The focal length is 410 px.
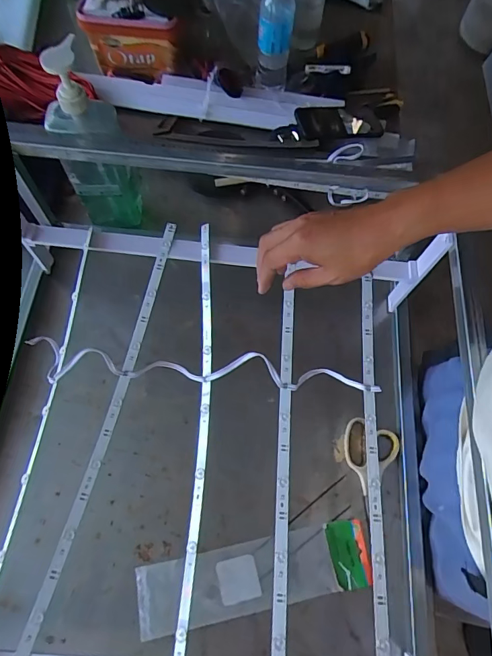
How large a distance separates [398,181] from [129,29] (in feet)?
1.834

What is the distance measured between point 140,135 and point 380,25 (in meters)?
0.676

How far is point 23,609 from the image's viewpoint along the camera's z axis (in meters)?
0.512

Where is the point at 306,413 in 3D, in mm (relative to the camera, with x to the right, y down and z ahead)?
(91, 128, 624)

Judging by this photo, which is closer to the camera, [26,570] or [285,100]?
[26,570]

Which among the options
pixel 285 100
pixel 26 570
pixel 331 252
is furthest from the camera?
pixel 285 100

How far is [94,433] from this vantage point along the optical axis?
1.969ft

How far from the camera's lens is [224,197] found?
74.5 cm

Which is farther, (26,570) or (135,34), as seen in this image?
(135,34)

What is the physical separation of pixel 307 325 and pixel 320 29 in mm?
654

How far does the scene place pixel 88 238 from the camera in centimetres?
58.0

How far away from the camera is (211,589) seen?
51.8 centimetres

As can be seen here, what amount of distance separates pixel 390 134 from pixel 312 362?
1.495ft

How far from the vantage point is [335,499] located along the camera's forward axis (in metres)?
0.570

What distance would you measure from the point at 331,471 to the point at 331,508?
48 mm

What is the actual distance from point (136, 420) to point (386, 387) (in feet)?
1.245

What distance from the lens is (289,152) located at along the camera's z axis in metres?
0.730

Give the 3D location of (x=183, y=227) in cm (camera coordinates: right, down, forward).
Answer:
(-11.3, -18.2, 74.8)

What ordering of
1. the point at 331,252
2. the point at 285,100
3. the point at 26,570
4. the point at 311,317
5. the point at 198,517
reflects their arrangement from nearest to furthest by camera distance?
the point at 331,252, the point at 198,517, the point at 26,570, the point at 311,317, the point at 285,100

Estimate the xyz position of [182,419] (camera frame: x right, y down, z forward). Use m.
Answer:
(-0.092, 0.133, 0.601)

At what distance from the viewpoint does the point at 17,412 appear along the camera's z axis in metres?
0.589

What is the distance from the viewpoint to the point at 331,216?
16.12 inches

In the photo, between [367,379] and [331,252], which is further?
[367,379]
